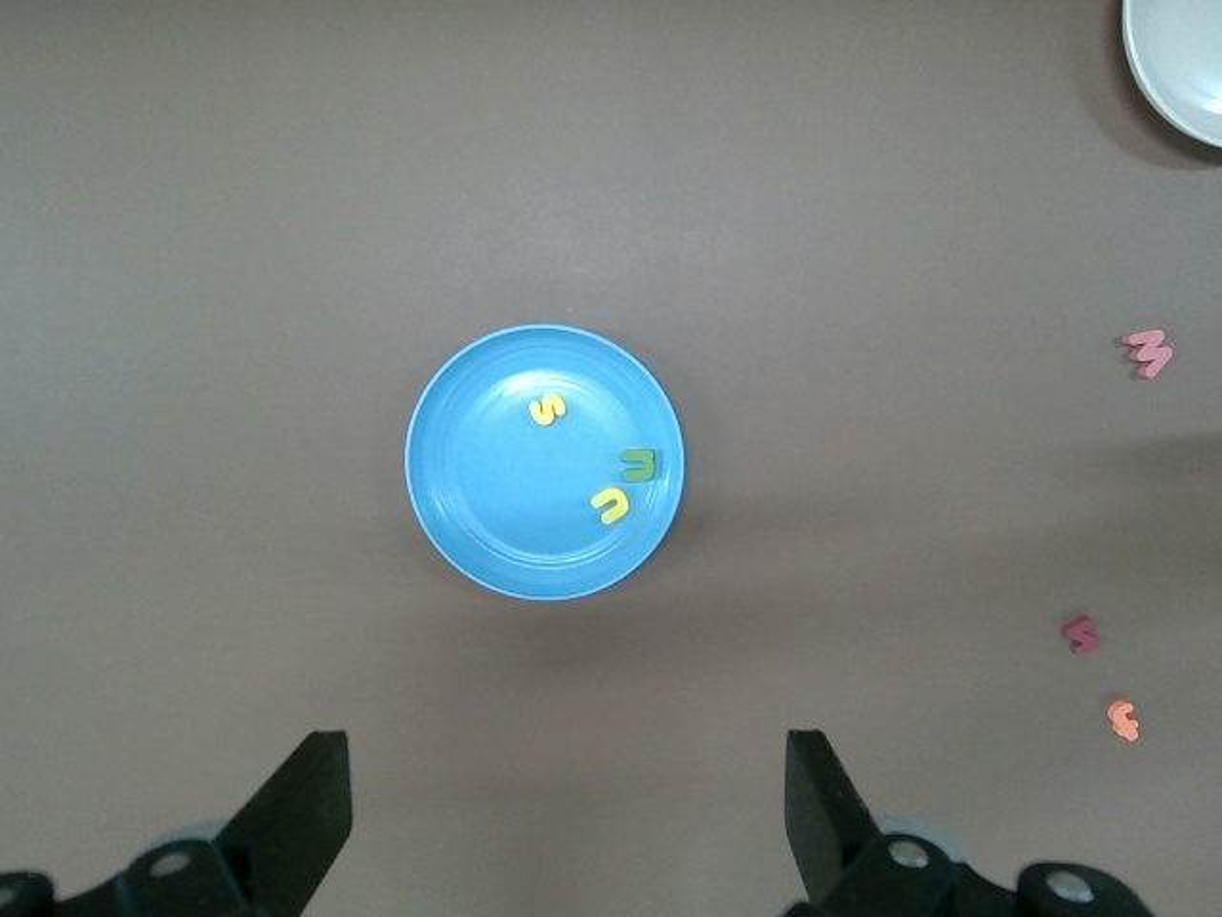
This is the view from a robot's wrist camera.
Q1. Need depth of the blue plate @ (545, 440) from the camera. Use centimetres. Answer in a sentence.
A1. I'd estimate 53.9 cm.

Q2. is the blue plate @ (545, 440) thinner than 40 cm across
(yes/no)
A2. Yes.

